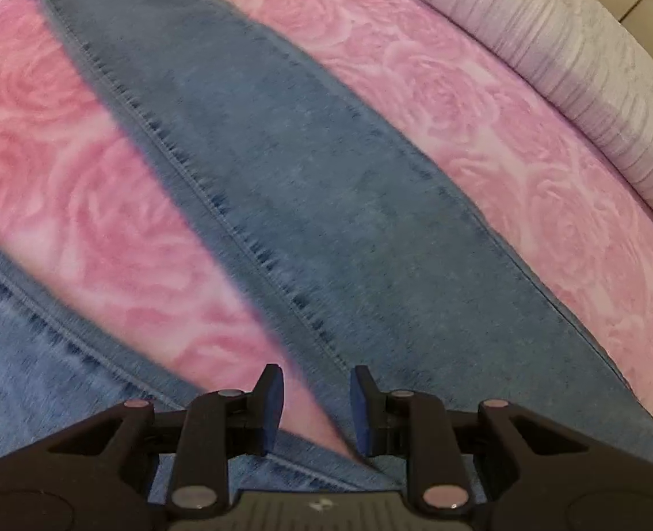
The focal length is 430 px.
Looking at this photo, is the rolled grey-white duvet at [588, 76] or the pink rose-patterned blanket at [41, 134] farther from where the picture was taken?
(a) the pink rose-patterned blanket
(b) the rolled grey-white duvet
(b) the rolled grey-white duvet
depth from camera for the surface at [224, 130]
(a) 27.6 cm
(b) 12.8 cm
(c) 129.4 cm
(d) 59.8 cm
(a) 27.6 cm
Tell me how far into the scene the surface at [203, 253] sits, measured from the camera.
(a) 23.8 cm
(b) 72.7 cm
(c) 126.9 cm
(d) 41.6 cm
(a) 23.8 cm
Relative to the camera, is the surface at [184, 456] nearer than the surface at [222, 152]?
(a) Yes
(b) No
(a) Yes
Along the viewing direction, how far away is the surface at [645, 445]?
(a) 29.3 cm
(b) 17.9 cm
(a) 29.3 cm
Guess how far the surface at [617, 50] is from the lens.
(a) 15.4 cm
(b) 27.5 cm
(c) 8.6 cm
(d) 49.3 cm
(d) 49.3 cm
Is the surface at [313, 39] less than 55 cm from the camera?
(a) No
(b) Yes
(b) Yes
